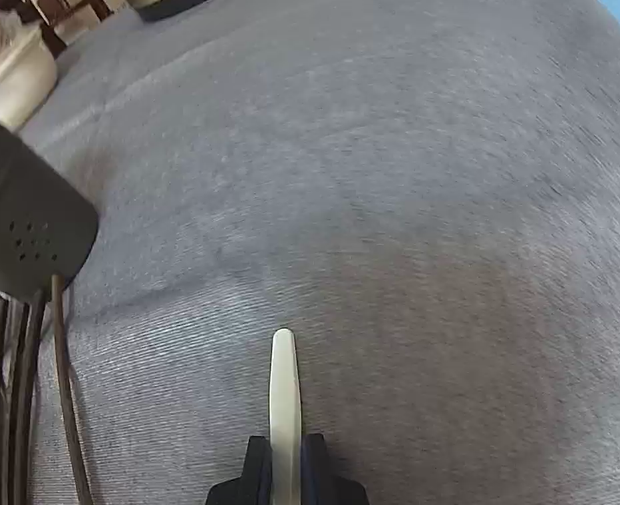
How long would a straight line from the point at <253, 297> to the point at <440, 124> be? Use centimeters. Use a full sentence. The segment joining the point at <253, 297> and the point at <440, 124> has a length of 11.0 centimetres.
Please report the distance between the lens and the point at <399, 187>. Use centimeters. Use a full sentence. In camera coordinates, the point at <399, 187> has a depth of 15.8 centimetres.
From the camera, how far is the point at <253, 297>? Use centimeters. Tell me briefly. The point at <253, 297> is at a depth of 15.1 centimetres.
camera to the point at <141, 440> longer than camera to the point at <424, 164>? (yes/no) No
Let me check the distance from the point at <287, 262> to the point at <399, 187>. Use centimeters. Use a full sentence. Measured in 3D, the distance from the point at <287, 262> to the point at <399, 187> is 5.3 centimetres.
